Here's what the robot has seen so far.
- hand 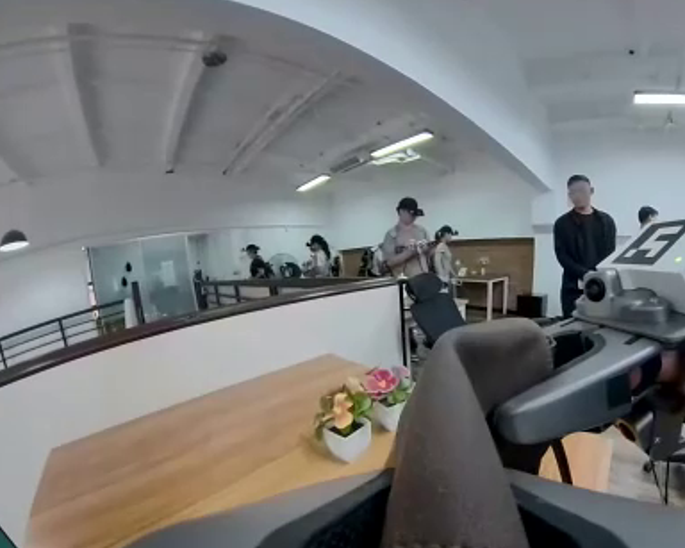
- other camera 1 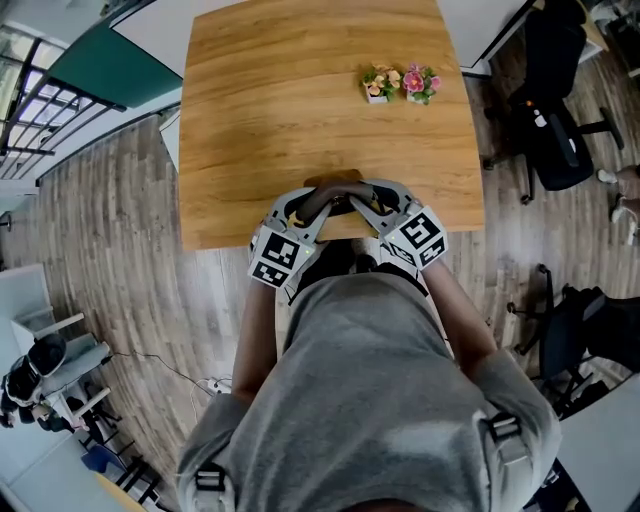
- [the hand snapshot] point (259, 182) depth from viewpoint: 6.4 m
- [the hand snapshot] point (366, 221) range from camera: 6.1 m
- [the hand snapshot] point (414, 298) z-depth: 1.3 m
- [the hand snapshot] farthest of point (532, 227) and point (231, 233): point (231, 233)
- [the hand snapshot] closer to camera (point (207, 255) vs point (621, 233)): point (621, 233)
